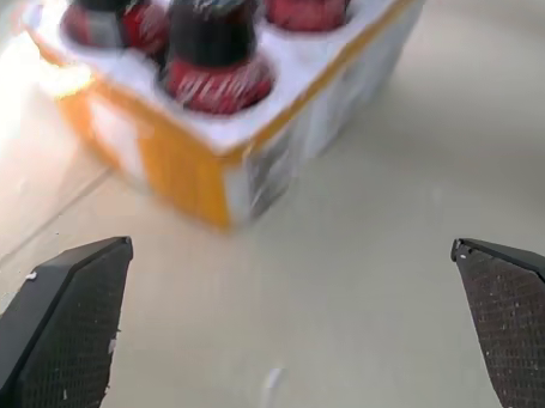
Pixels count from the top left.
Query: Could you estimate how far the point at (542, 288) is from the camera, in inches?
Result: It's roughly 2.9 inches from the lens.
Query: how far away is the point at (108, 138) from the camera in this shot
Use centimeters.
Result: 31.3 centimeters.
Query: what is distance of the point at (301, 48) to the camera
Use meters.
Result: 0.276 meters or so.
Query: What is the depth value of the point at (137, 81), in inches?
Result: Estimated at 10.0 inches.
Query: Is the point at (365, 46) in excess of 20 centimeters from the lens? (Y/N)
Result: Y
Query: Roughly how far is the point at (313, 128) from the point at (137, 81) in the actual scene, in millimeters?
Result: Roughly 113 millimeters.
